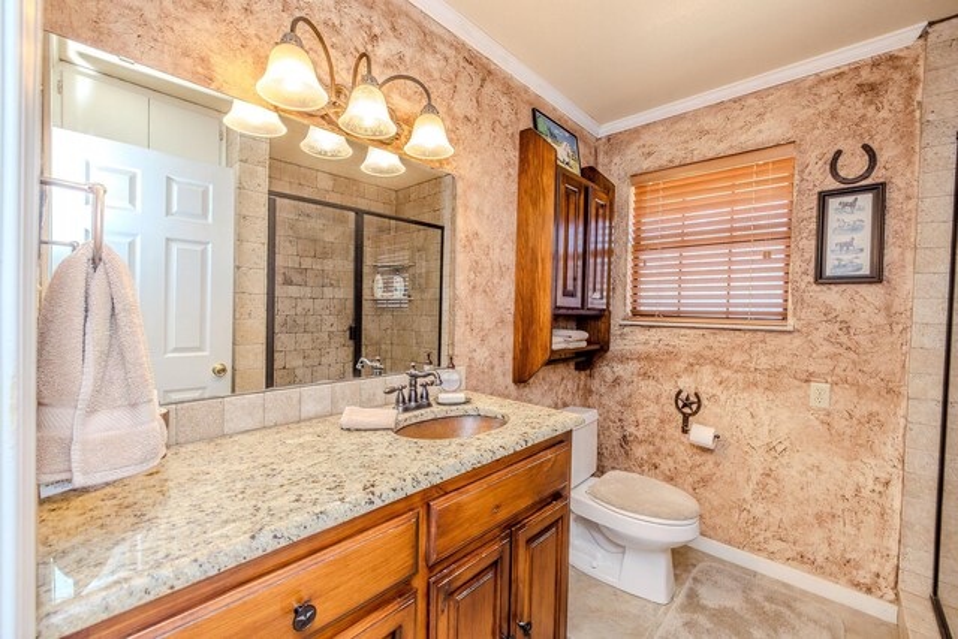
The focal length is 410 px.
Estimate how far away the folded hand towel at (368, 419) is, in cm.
118.3
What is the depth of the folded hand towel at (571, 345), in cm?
222.7
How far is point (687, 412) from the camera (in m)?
2.30
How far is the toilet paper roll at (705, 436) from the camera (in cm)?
218.2
